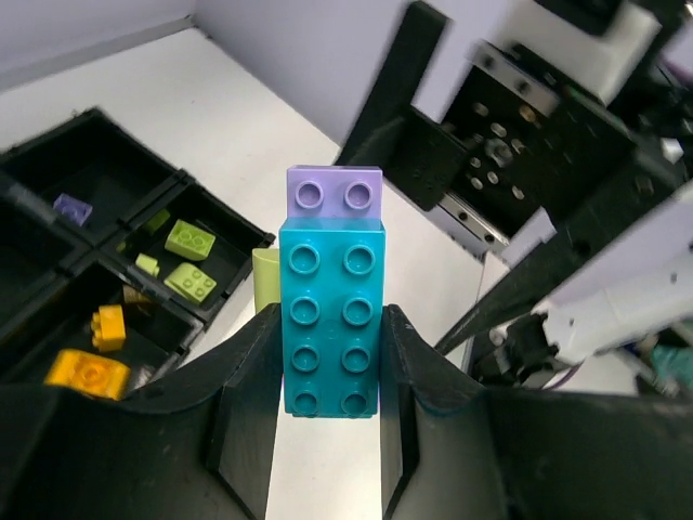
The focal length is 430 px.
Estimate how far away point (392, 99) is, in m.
0.198
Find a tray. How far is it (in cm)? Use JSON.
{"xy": [188, 203], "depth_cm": 50.5}
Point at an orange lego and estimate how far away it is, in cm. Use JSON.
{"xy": [92, 374], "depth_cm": 37.0}
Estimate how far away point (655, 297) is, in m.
0.457
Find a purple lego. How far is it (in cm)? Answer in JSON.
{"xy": [321, 192], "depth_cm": 13.2}
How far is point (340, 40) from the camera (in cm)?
71.6
